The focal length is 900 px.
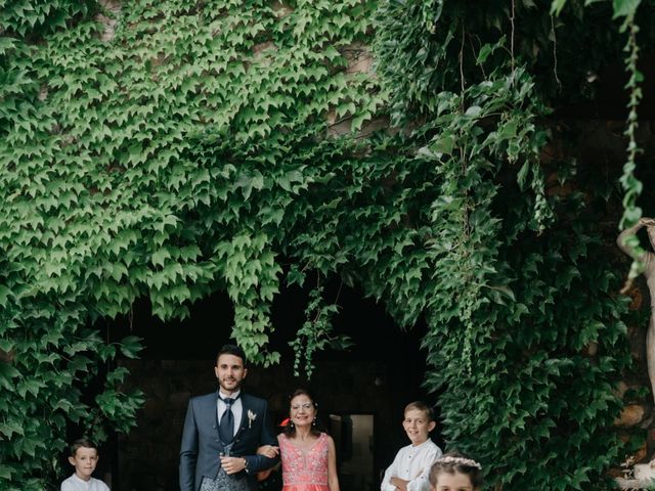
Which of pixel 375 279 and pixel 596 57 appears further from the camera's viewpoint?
pixel 375 279

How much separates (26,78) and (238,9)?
1.53m

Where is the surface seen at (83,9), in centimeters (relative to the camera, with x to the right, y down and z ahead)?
(-169, -164, 624)

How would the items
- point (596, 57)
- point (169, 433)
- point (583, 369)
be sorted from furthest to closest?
point (169, 433) → point (583, 369) → point (596, 57)

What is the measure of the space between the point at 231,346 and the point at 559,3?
3.44 metres

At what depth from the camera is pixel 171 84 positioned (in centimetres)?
619

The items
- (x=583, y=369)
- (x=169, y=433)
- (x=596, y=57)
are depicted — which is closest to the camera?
(x=596, y=57)

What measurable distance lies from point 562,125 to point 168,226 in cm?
270

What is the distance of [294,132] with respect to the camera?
6.20 meters

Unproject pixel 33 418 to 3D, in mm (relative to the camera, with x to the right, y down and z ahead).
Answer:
(-1956, 1153, 5980)

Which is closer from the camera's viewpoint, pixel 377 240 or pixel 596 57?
pixel 596 57

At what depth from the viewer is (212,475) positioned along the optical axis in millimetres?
5320

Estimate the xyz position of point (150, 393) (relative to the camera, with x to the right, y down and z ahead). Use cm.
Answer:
(-201, 168, 1022)

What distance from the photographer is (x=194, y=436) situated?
5445 mm

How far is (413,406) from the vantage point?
18.4ft

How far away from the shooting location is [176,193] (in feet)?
20.3

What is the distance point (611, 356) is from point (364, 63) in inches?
102

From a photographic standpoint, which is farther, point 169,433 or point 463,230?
point 169,433

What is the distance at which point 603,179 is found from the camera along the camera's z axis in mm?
5883

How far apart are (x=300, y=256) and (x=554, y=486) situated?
7.54ft

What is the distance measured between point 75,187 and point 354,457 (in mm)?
6111

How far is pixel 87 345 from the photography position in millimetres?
6156

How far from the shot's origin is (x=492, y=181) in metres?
5.79
